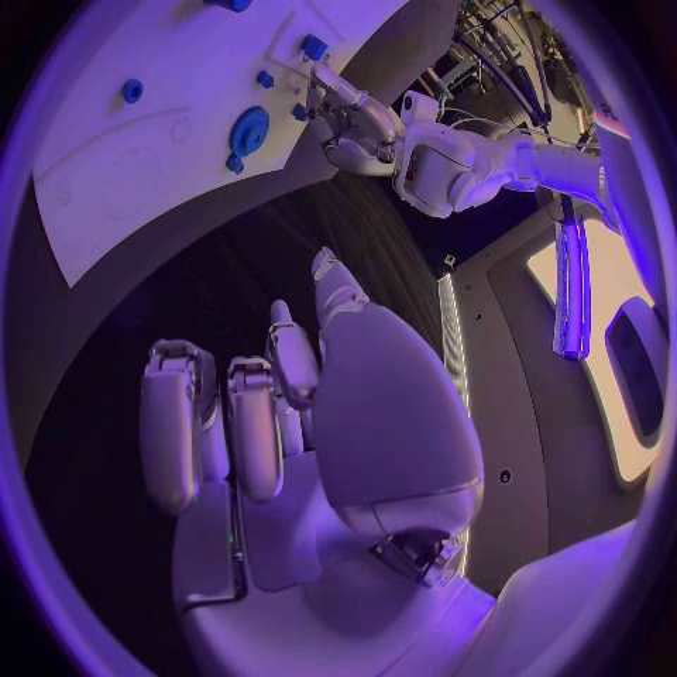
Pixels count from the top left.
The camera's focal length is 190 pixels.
<question>Where along the depth axis is the point at column 492, row 318, counting from the camera? Answer in a sentence.</question>
<answer>In this image, the depth of the point at column 492, row 318 is roughly 1.6 metres.</answer>
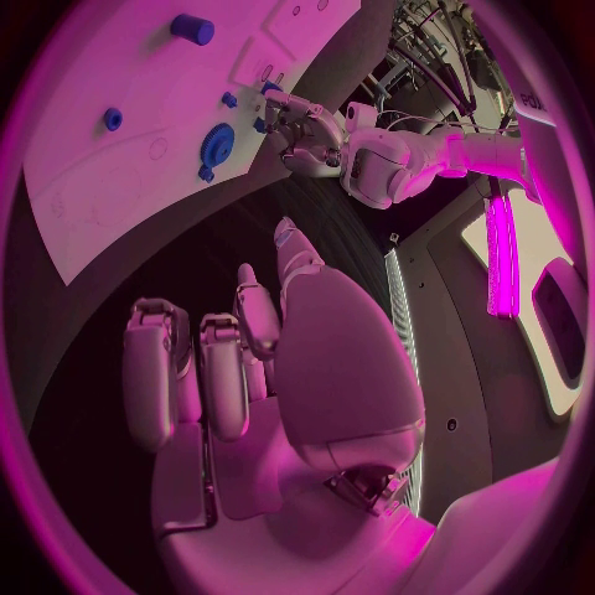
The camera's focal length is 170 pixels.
<question>Where along the depth axis is the gear-shaped disc at column 217, row 143, counting from the camera? Answer in a sentence.</question>
<answer>In this image, the depth of the gear-shaped disc at column 217, row 143 is roughly 0.2 metres.</answer>
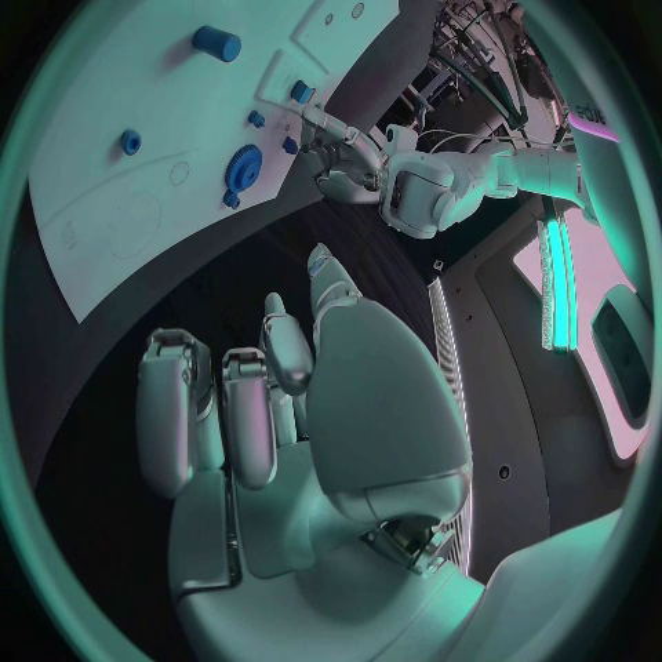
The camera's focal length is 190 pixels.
<question>Where along the depth axis is the blue gear at column 244, row 173, counting from the camera? Answer in a sentence.</question>
<answer>In this image, the depth of the blue gear at column 244, row 173 is roughly 0.2 metres.</answer>
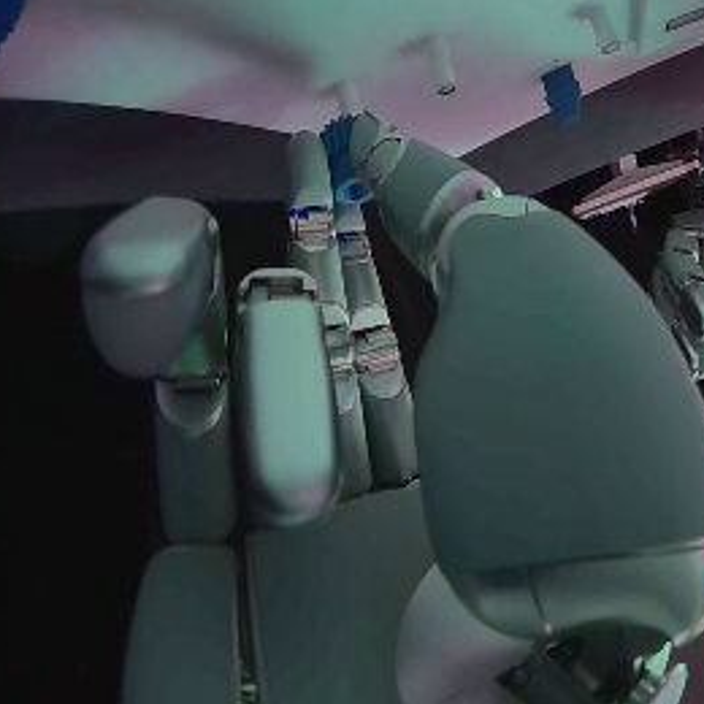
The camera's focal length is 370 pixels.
<question>Where along the depth axis is the point at column 247, row 25, counting from the camera? Answer in a sentence.</question>
<answer>In this image, the depth of the point at column 247, row 25 is roughly 0.1 metres.</answer>
